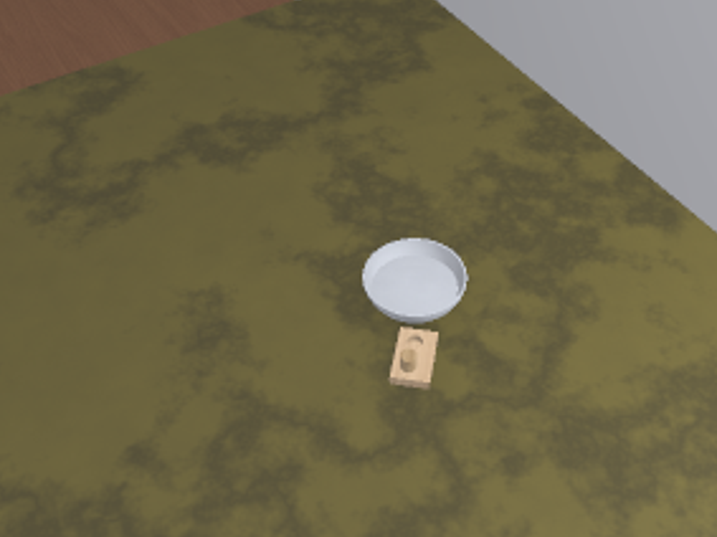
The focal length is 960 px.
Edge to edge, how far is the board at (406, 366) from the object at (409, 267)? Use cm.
0.9 cm
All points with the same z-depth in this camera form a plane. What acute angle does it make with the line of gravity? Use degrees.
48°
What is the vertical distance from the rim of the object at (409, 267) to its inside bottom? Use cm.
1.9 cm
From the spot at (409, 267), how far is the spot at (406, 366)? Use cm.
15.9 cm
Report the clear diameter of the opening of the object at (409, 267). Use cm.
11.5 cm
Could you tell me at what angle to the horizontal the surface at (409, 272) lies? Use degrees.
0°
